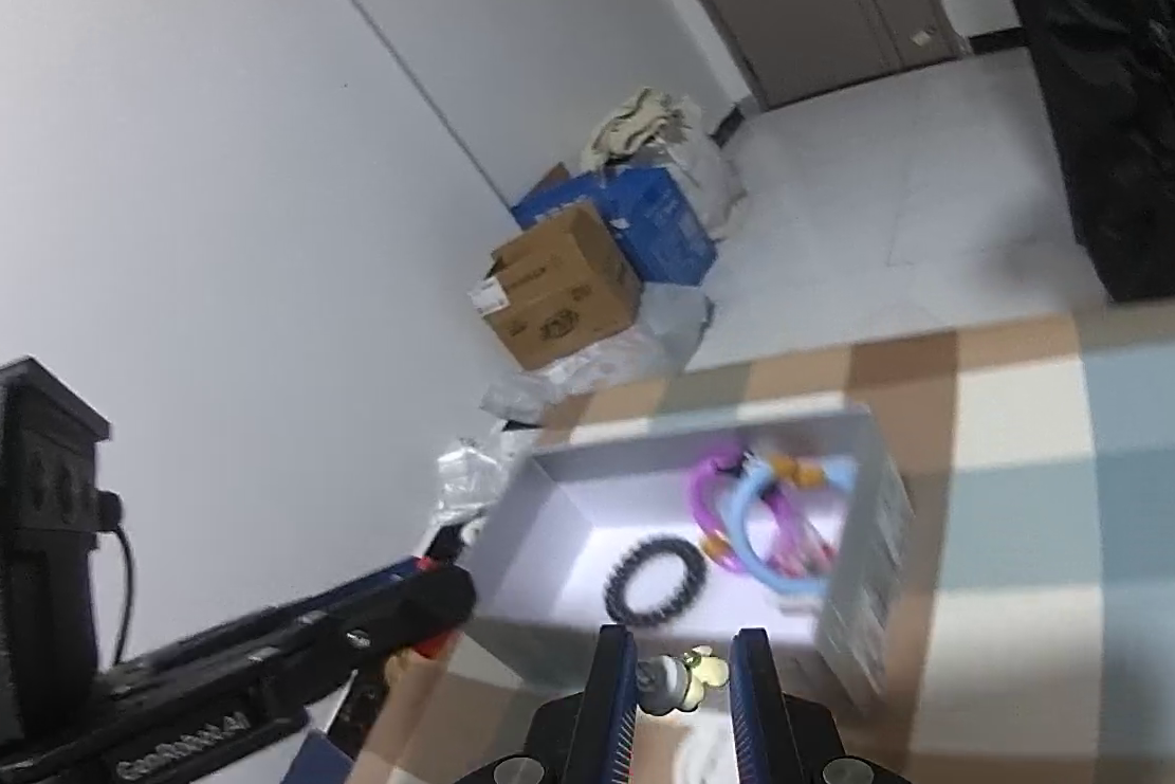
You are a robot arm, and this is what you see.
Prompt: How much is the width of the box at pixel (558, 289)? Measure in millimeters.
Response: It's about 291 mm across.

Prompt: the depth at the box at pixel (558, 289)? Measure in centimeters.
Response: Maybe 116.8 cm.

